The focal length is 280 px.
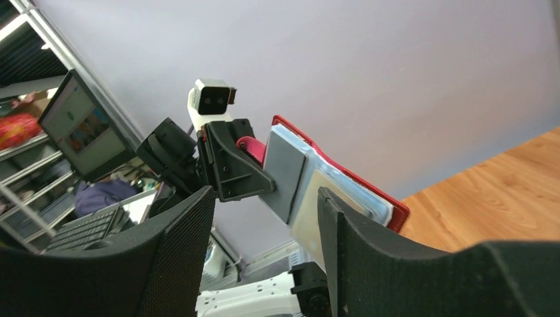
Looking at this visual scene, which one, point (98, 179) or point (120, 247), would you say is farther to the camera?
point (98, 179)

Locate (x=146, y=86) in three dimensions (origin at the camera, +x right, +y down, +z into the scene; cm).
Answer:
(-32.2, -17.3, 69.8)

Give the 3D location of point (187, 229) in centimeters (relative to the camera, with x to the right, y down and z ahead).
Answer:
(-3.3, 2.6, 10.3)

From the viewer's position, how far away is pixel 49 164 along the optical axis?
3790mm

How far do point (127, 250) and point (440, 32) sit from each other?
2.592ft

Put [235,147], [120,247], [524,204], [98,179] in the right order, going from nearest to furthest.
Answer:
[120,247] → [235,147] → [524,204] → [98,179]

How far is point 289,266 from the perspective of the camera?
2.580 feet

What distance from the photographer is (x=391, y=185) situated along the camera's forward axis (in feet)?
2.631

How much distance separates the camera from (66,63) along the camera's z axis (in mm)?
642

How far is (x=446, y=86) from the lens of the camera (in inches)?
27.70

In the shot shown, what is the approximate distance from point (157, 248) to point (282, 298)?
0.489 m

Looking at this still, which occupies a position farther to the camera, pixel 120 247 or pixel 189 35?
pixel 189 35

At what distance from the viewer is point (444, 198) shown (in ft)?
2.298

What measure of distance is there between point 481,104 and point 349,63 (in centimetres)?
36.0

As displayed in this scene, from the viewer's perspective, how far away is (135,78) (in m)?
0.690

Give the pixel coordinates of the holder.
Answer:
[330,188]

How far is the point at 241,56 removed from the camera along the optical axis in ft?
2.221

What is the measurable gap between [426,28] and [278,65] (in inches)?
13.96
